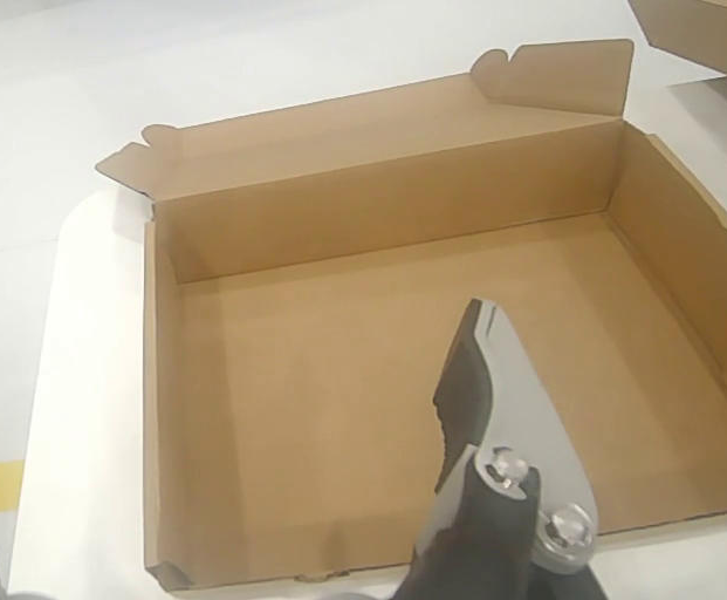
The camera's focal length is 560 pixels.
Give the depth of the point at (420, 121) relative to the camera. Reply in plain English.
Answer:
Its depth is about 20.5 inches.
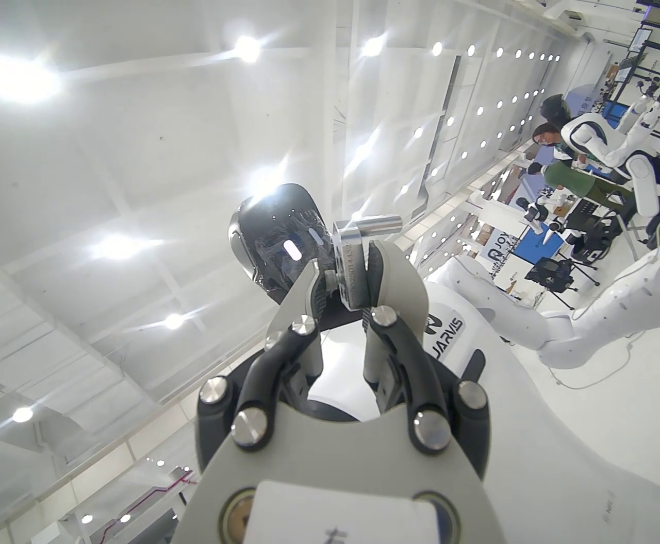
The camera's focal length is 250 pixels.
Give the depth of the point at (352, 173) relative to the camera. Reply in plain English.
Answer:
Its depth is about 168.4 inches.
